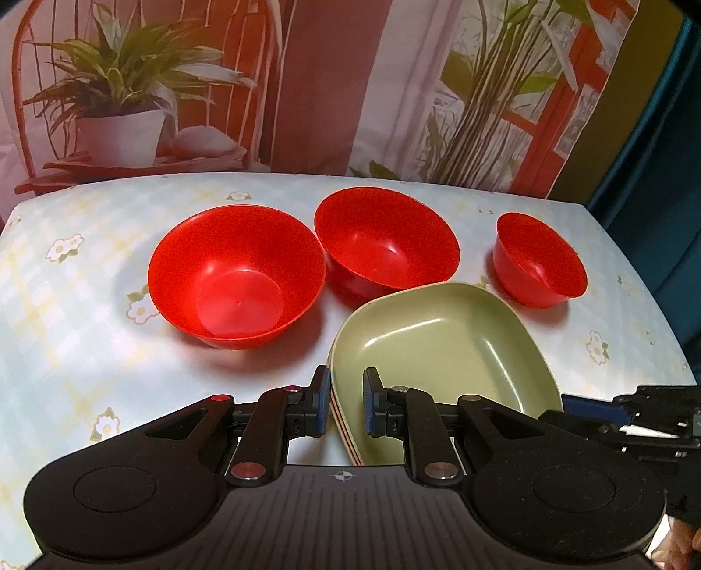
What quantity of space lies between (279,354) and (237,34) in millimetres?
350

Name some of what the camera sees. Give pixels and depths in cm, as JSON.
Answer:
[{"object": "small bowl", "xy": [541, 261], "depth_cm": 34.5}, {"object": "big bowl", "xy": [237, 276], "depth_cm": 25.2}]

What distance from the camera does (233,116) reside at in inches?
14.37

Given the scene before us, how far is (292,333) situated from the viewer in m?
0.23

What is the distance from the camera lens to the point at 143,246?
0.26 m

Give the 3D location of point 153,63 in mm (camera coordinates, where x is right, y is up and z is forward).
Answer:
(-229, 274, 270)

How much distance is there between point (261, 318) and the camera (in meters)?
0.23

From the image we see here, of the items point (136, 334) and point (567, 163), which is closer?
point (136, 334)

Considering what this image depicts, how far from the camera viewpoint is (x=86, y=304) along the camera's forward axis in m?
0.21

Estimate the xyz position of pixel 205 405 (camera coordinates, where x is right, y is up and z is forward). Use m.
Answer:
(-0.040, -0.033, 0.085)

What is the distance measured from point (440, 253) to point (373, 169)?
0.25 metres

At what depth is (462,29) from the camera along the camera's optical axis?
0.967 ft

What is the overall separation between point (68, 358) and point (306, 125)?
0.39m

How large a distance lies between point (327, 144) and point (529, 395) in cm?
39.6

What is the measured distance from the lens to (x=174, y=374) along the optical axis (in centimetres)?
19.6

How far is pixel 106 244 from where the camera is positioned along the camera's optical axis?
252 millimetres

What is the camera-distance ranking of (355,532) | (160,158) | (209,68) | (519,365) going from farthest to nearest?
(160,158), (209,68), (519,365), (355,532)

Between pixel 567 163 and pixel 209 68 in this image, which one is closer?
pixel 209 68
